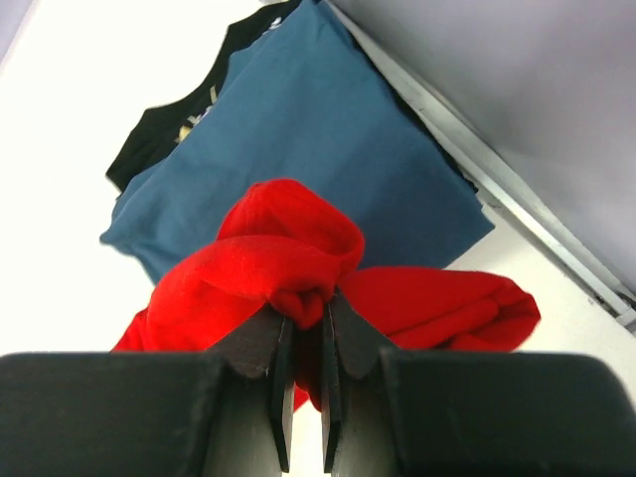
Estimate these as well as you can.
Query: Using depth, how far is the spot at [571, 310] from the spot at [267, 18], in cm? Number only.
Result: 36.0
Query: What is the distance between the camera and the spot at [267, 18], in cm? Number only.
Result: 33.0
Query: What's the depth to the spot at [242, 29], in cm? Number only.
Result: 34.1
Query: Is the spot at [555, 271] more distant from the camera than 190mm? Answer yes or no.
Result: yes
